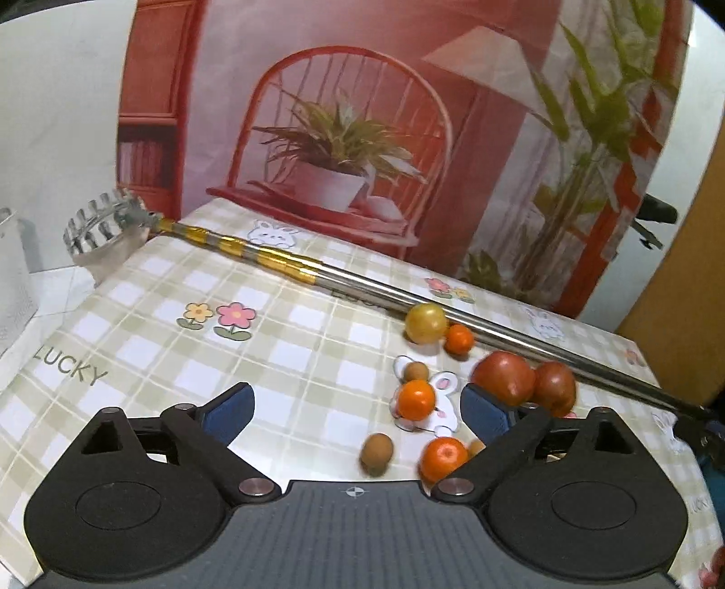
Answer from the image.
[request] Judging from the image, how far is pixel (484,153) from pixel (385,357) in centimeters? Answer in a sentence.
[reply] Pixel (484,153) and pixel (385,357) are 48.2 cm apart.
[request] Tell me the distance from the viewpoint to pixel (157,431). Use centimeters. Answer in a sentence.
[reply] Pixel (157,431) sits 8.3 cm from the camera.
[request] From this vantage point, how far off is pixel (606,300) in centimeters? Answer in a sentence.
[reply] Pixel (606,300) has a depth from the camera of 98.8 cm.
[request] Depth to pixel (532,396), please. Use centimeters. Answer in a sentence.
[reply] The estimated depth of pixel (532,396) from the camera is 31.1 cm.
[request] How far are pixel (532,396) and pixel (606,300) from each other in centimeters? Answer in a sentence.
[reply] Going straight from pixel (532,396) to pixel (606,300) covers 99.6 cm.
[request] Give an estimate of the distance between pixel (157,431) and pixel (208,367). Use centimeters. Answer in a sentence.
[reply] Going straight from pixel (157,431) to pixel (208,367) covers 20.8 cm.
